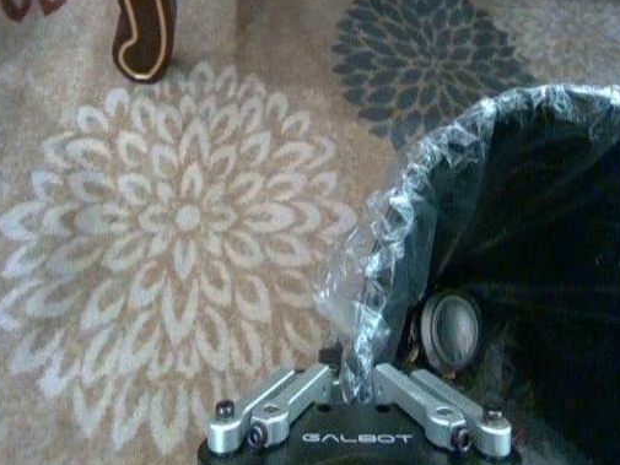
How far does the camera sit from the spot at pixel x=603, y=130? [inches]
About 8.2in.
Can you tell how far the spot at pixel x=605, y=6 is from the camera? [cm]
About 81.5cm.
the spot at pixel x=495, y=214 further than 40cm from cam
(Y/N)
N.
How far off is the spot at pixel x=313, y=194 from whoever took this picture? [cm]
About 56.6cm.
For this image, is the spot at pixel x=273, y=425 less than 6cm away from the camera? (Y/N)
N.
